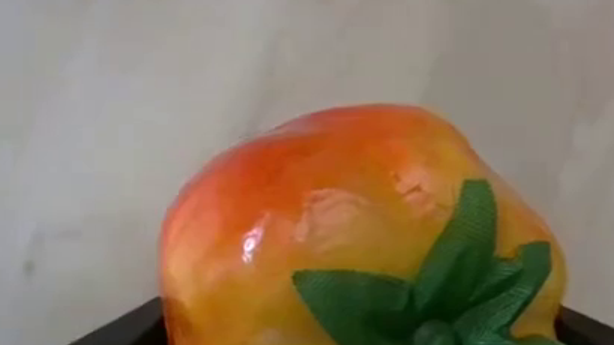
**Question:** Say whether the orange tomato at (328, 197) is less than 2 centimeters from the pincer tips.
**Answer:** No

